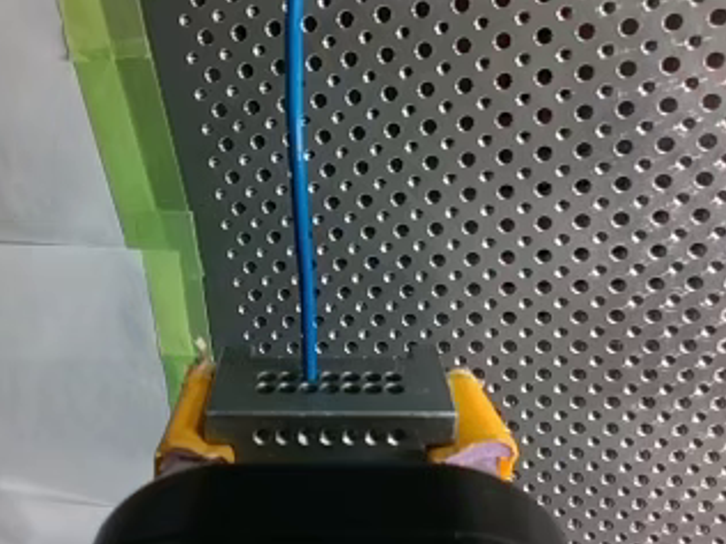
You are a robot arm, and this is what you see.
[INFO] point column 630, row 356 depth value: 43.0 centimetres
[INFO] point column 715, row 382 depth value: 42.5 centimetres
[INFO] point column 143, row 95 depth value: 40.7 centimetres
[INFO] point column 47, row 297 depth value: 48.5 centimetres
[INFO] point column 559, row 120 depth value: 37.7 centimetres
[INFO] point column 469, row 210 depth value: 40.5 centimetres
